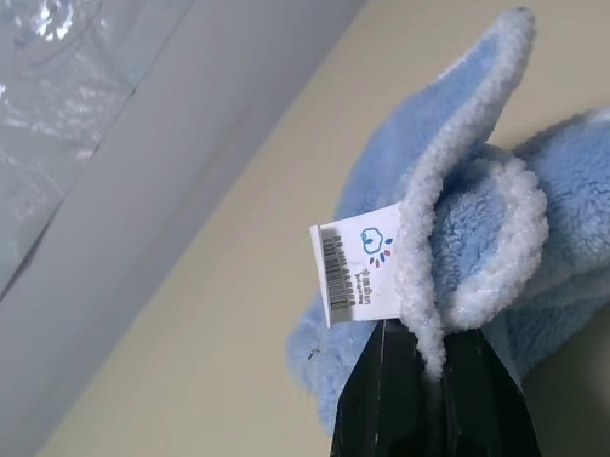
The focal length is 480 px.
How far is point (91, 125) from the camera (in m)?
0.74
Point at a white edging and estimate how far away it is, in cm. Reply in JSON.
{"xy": [431, 304], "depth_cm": 9.8}
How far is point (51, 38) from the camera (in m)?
0.69
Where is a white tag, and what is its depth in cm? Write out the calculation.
Location: (359, 267)
Endpoints: (354, 217), (368, 321)
Size in the image = √((368 − 354)² + (321 − 217)²) = 105 px
Actual size ≈ 2.7 cm
Distance from the camera = focal length × actual size / size in the image = 480 × 2.7 / 105 = 12.3 cm
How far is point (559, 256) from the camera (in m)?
0.11
